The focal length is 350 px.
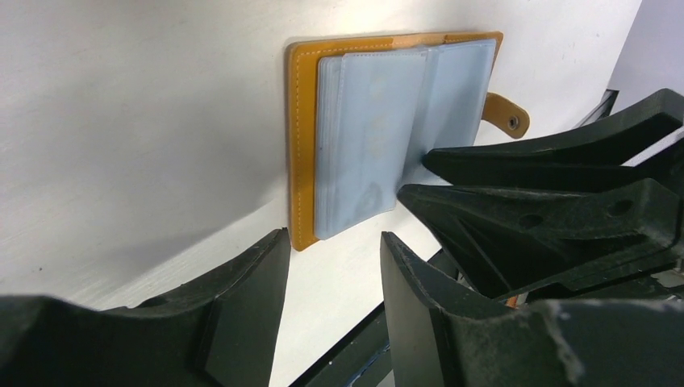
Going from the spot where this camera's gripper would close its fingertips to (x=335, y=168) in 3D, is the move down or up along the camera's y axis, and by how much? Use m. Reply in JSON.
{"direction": "up", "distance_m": 0.031}

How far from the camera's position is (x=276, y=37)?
0.429 feet

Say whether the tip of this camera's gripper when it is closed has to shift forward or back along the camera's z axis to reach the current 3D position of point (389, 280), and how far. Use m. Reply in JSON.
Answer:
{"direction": "back", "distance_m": 0.033}

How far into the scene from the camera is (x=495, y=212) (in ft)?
0.539

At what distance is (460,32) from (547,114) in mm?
227

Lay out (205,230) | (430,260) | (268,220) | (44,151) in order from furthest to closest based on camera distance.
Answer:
(430,260) > (268,220) > (205,230) > (44,151)

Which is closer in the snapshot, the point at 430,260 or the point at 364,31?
the point at 364,31

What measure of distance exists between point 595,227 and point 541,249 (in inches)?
1.35

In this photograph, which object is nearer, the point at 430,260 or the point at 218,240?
the point at 218,240

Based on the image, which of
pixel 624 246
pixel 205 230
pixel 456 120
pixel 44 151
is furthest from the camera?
pixel 456 120

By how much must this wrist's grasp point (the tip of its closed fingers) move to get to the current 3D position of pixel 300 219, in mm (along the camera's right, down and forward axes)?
(-19, -5, 31)

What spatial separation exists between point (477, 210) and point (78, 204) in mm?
161

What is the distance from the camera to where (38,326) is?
1.29 inches

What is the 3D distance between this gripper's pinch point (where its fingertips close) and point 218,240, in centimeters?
5.3

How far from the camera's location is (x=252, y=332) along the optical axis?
92mm

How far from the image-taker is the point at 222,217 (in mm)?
152

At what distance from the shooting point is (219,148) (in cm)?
13.6

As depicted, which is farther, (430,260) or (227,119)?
(430,260)

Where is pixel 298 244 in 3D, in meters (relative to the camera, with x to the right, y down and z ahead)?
(-0.026, 0.026, 0.190)

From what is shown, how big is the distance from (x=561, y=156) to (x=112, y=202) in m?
0.197

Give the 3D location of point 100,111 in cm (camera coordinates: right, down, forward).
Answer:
(-7.4, -2.6, 10.4)

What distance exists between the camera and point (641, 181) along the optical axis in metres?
0.123

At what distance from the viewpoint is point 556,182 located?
0.183 meters

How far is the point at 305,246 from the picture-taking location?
19.3 centimetres

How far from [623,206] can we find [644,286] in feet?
0.098

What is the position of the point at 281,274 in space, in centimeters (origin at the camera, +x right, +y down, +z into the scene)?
(-2.4, 2.9, 13.1)

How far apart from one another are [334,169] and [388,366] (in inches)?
11.98
